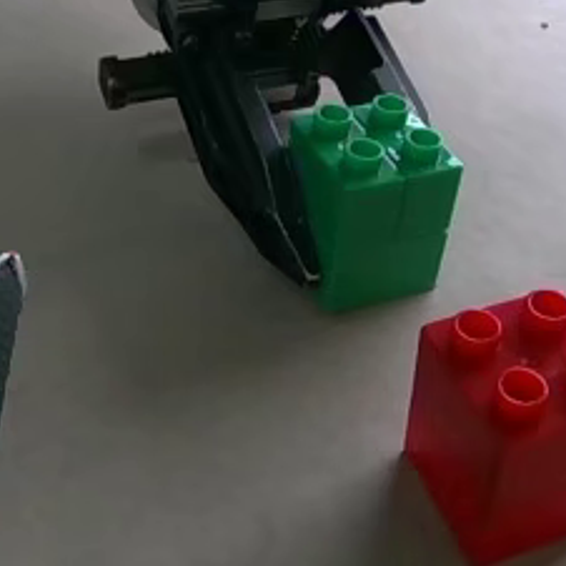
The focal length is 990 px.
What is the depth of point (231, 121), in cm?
24.9
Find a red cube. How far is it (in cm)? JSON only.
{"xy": [529, 409], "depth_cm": 16.6}
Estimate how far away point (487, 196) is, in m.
0.271
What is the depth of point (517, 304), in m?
0.192
